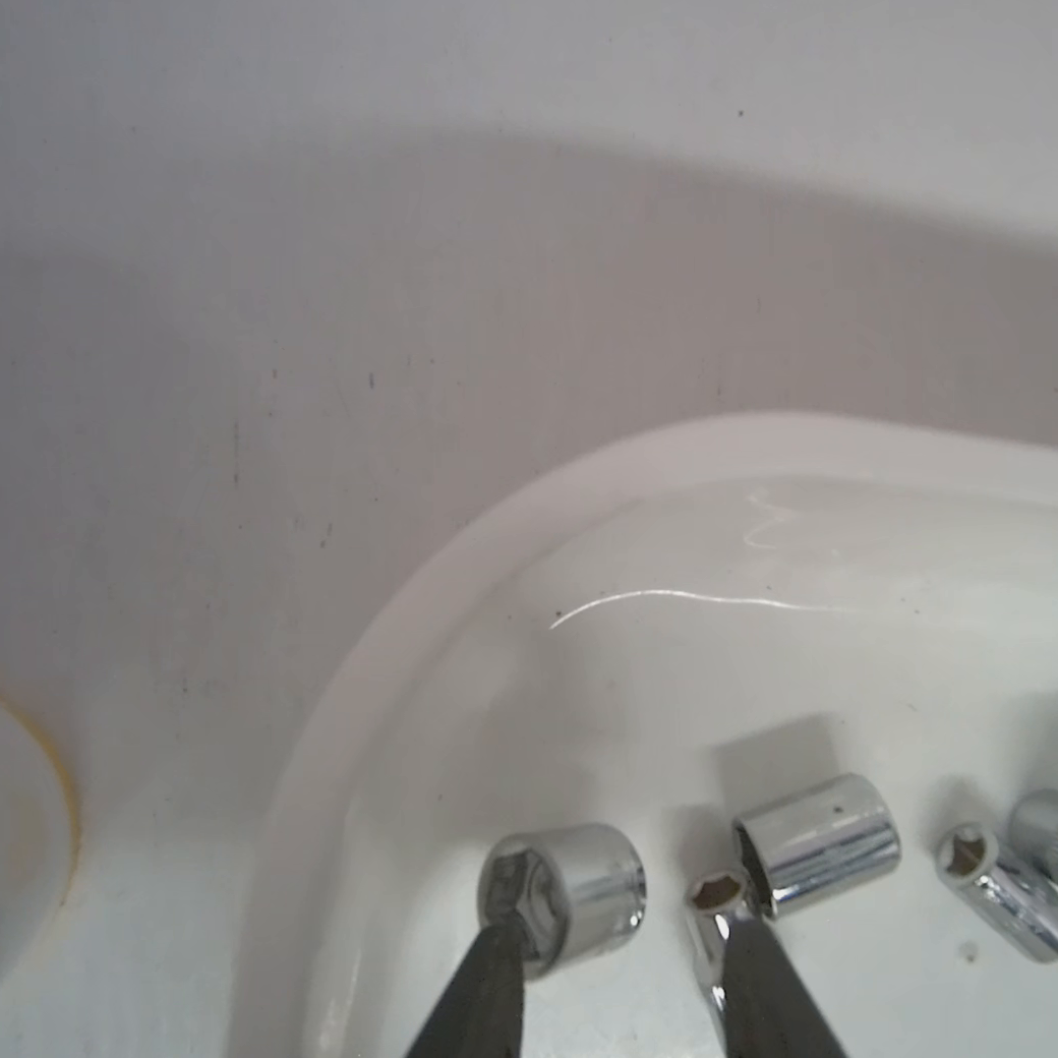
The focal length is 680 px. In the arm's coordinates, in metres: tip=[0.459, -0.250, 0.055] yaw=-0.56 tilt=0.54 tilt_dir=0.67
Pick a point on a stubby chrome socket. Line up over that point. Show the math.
Stubby chrome socket: pixel (565, 896)
Where the gripper would land: (556, 877)
Gap right in the image ≈ 0.001 m
Gap up in the image ≈ -0.002 m
Image right, in the arm's axes = (cos(yaw), sin(yaw)) = (cos(-0.56), sin(-0.56)) = (0.847, -0.531)
Image up, in the arm's axes = (-sin(yaw), cos(yaw)) = (0.531, 0.847)
Move = gap right * image right + gap up * image up = 0.001 * (0.847, -0.531) + (-0.002) * (0.531, 0.847) = (0.000, -0.002) m
Goal = tip + move = (0.459, -0.250) + (0.000, -0.002) = (0.459, -0.252) m
Length of the move = sqrt(0.000^2 + (-0.002)^2) = 0.002 m
Already lined up (within 0.02 m)? 0.002 < 0.02, so yes
